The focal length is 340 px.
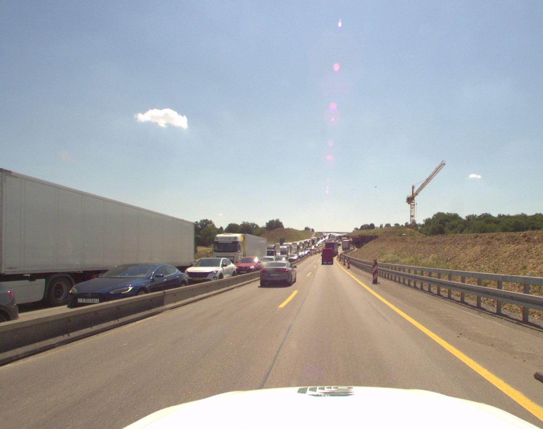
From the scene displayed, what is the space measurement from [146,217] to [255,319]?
10.8 metres

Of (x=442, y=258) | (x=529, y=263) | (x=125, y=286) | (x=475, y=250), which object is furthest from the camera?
(x=442, y=258)

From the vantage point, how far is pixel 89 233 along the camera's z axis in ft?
44.8

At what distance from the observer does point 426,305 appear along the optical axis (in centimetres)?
1044

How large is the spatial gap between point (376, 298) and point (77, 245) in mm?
10904

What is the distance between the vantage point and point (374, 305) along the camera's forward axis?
10.5 m

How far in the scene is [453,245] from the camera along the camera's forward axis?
33175 millimetres

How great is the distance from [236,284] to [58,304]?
8.03m

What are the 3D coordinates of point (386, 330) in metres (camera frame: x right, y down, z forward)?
(2.46, 2.43, 6.72)

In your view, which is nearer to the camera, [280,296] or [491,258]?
[280,296]

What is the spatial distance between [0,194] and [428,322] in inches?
465

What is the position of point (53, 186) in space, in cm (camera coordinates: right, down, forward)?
(-678, -77, 1217)

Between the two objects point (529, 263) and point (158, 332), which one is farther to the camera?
point (529, 263)

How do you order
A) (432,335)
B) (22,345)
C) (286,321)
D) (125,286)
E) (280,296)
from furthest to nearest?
(280,296) → (125,286) → (286,321) → (432,335) → (22,345)

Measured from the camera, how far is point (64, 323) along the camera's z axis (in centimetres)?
668

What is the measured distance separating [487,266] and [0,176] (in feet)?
82.7

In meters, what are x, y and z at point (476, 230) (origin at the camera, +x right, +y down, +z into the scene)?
(20.80, 1.52, 31.85)

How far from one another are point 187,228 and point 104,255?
824cm

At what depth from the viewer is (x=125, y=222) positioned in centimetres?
1591

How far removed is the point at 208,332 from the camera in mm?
7173

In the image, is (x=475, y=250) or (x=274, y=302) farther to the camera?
(x=475, y=250)

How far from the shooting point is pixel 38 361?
5528 millimetres

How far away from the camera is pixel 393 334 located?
640 cm
